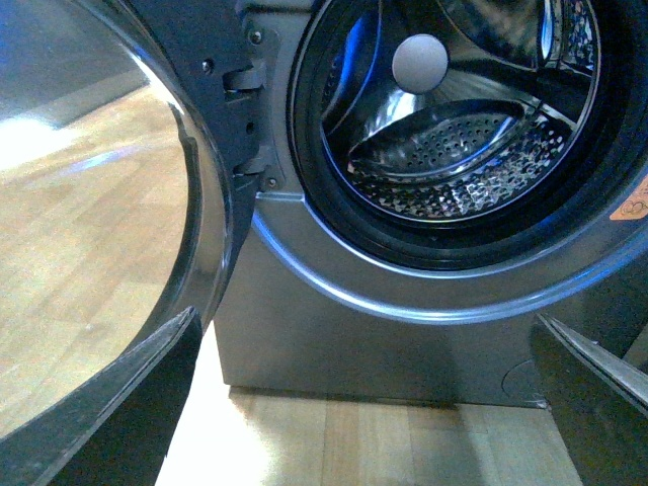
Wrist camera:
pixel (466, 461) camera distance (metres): 0.591
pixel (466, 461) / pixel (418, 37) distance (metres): 0.707
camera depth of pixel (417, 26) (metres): 0.719
